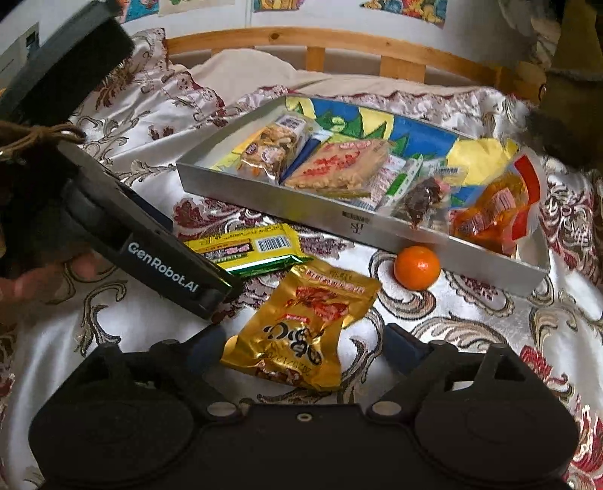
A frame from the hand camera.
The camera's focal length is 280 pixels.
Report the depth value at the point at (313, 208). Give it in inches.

8.7 in

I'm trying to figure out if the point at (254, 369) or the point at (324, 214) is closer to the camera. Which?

the point at (254, 369)

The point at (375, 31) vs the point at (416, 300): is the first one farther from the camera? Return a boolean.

true

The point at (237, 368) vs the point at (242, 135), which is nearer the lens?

the point at (237, 368)

